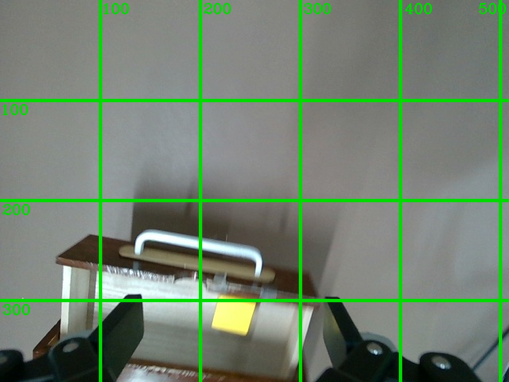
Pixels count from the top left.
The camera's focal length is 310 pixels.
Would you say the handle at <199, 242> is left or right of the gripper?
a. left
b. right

a. left

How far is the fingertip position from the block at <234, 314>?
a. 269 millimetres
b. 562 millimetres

a. 269 millimetres

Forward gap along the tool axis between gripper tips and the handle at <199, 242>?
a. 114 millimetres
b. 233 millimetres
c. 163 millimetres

b. 233 millimetres

